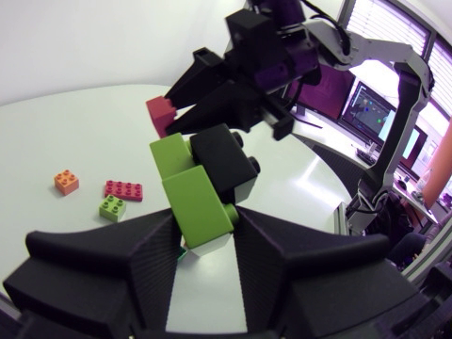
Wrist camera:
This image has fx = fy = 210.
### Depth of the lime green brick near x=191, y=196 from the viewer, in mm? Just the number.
89

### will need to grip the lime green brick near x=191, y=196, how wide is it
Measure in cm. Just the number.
2.0

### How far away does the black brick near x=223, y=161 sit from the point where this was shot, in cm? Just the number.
9.9

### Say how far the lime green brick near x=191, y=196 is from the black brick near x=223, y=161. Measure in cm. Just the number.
2.2

